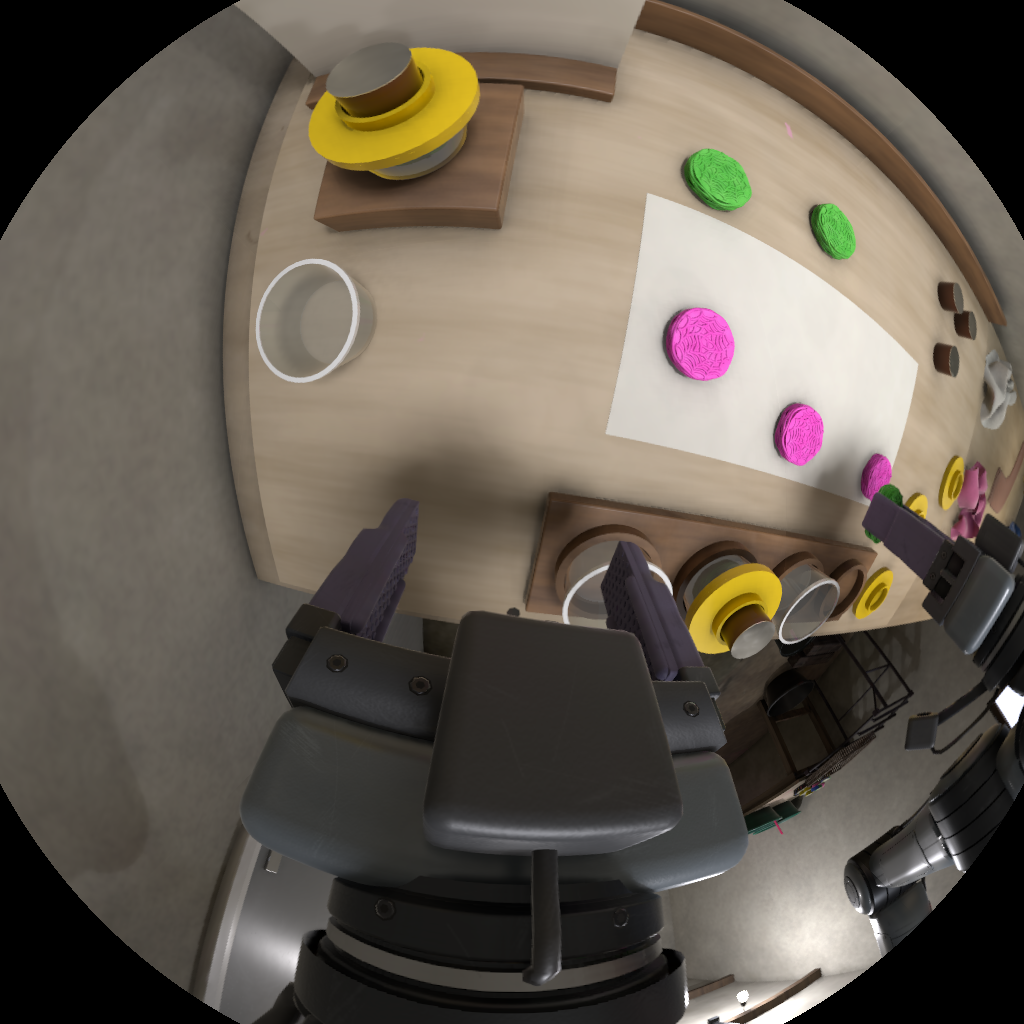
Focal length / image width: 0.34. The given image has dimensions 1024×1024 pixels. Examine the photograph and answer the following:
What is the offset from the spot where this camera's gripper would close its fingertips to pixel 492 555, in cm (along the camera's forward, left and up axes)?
(10.7, 1.7, -1.7)

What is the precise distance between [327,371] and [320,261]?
65mm

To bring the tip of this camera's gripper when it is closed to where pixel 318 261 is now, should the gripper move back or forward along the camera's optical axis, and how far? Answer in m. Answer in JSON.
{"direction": "back", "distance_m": 0.022}

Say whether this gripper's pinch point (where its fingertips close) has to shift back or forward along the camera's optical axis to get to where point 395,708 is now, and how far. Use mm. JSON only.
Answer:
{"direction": "back", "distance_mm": 102}

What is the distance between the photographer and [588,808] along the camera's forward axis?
2.8 cm

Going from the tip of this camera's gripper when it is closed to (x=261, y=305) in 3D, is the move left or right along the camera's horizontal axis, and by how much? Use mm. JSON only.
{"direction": "left", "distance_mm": 150}

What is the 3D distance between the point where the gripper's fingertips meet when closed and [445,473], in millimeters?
100

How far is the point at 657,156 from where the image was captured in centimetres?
12.8

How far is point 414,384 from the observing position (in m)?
0.208

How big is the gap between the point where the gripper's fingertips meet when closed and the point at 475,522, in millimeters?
99

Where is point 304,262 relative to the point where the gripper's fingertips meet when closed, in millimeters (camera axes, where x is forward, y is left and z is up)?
(-23, 117, 154)

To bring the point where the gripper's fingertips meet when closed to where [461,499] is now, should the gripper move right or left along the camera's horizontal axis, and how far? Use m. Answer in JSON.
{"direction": "left", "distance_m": 0.037}

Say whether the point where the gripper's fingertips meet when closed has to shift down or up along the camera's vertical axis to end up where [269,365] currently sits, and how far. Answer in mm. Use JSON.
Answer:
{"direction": "up", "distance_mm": 103}

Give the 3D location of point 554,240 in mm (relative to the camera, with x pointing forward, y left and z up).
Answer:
(164, -25, 163)

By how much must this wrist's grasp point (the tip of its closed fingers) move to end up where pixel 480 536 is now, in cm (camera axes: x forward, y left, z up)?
(10.0, 2.5, -0.2)

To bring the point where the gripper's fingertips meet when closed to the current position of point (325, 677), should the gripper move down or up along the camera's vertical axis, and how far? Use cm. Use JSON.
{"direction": "down", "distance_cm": 1.7}

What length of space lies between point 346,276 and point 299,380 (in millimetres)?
65

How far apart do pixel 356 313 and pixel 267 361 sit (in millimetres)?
67

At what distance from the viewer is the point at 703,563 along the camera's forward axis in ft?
0.756

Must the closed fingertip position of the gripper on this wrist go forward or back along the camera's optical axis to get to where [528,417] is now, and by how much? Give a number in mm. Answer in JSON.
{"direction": "forward", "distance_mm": 59}
